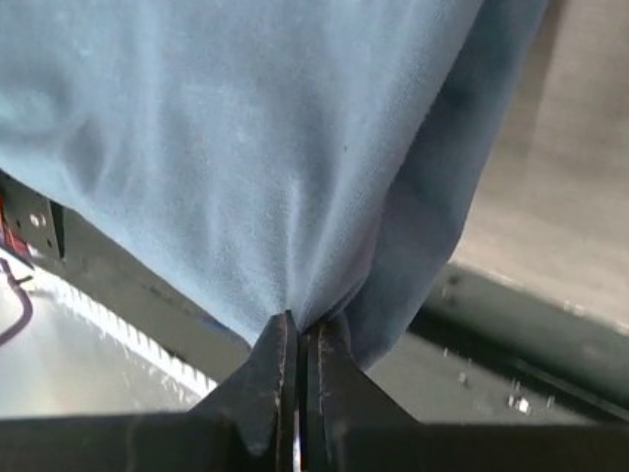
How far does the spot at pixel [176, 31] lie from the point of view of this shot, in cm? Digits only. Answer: 21.8
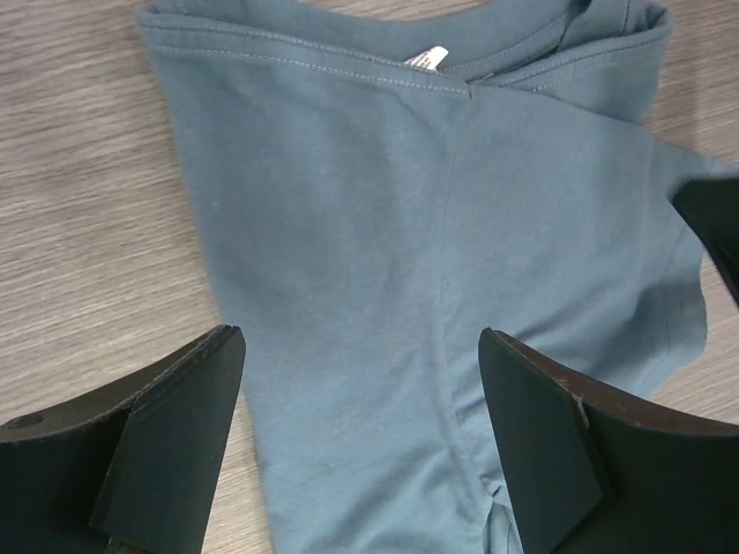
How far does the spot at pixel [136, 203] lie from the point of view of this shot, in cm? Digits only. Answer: 18.8
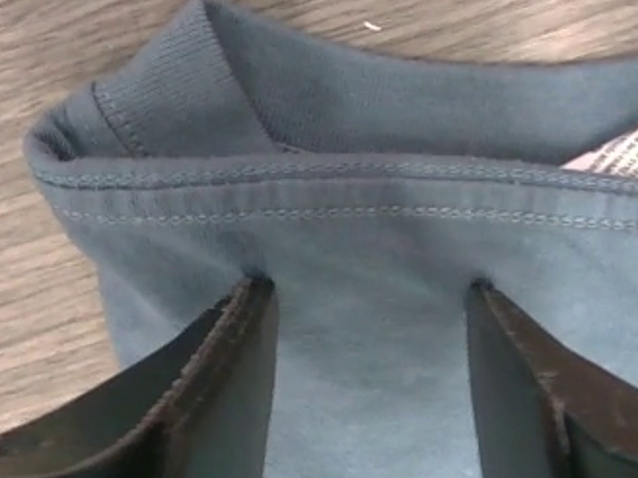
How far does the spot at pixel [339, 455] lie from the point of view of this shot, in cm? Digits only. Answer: 17.3
